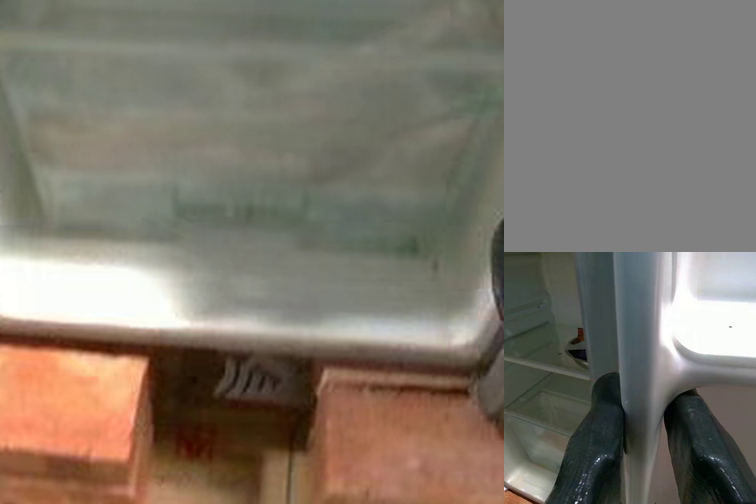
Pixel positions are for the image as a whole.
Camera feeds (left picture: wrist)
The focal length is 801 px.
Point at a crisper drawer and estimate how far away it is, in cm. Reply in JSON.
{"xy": [242, 114], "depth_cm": 58.2}
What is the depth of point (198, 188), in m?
0.648
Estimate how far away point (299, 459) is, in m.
0.808
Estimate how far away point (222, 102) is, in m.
0.575
